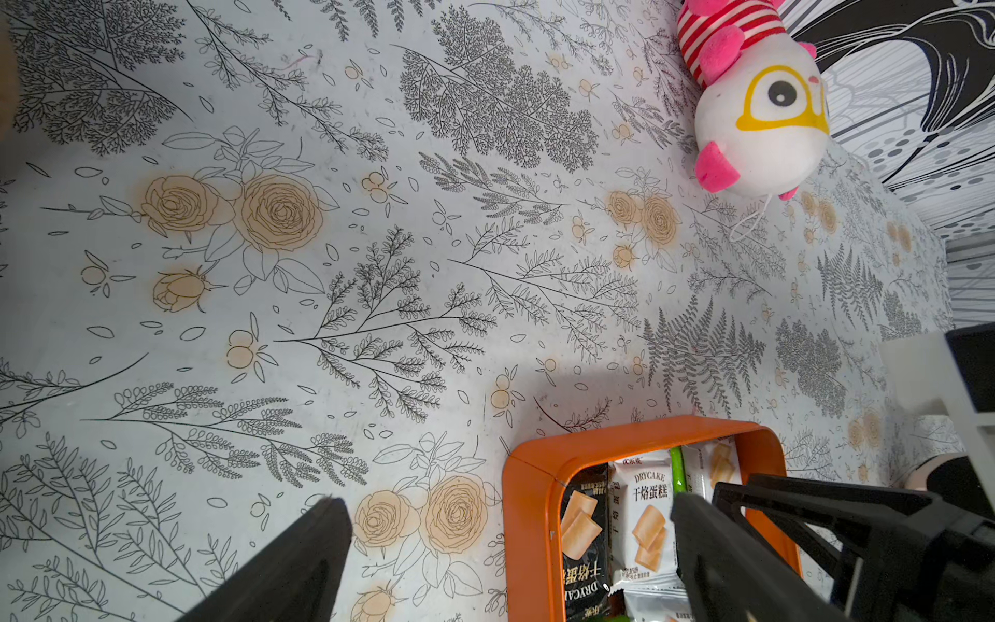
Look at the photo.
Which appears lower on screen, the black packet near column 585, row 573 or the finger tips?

In the 2D image, the black packet near column 585, row 573 appears lower than the finger tips.

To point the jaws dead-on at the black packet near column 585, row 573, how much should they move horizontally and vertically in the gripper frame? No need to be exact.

Go 4cm to the right and 12cm down.

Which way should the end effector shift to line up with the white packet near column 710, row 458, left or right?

Right!

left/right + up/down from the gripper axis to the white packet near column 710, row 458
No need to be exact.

It's 14cm to the right and 10cm down.

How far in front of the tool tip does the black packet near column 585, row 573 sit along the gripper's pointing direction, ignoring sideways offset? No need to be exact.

Still 5cm.

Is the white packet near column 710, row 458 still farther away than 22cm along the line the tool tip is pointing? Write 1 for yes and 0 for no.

0

